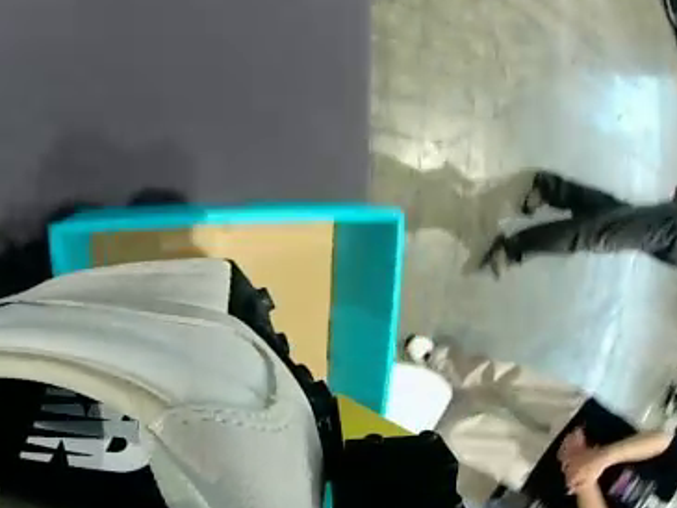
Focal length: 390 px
**What margin of depth does the surface at (549,353) have over the surface at (546,71)? Use a full sentence.**
The camera's distance to the surface at (549,353) is greater than its distance to the surface at (546,71) by 0.546 m.

**How far does the camera sit from the surface at (362,136)? Use a full sentence.**
Measured from the camera, the surface at (362,136) is 0.476 m away.

**Is the distance from the camera to the surface at (206,6) greater than the distance to the surface at (501,247)? Yes or no?**
no

**Guess how far the surface at (572,414) is from the lens. Use a full sentence.**
From the lens, the surface at (572,414) is about 0.979 m away.

**Depth to the surface at (127,212), please. Use a full sentence.**
From the viewpoint of this photo, the surface at (127,212) is 0.322 m away.

**Work out how far the surface at (549,353) is from the surface at (572,414). Use a full sentence.**
Measured point to point, the surface at (549,353) and the surface at (572,414) are 1.523 m apart.

